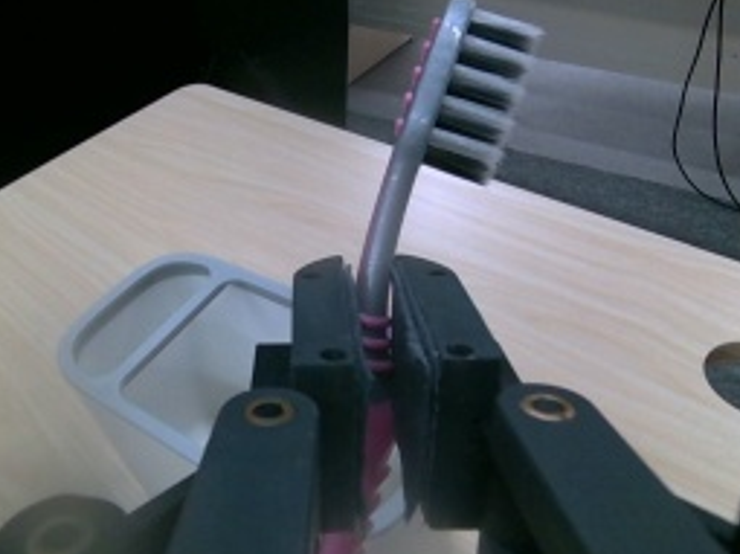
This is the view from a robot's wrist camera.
closer one (point x=674, y=511, the toothbrush @ x=451, y=85): point x=674, y=511
camera-to-cup @ x=149, y=346 distance (m): 0.232
viewer distance to point x=216, y=291 (m): 0.256
point x=384, y=129 distance from viewpoint (m): 1.872
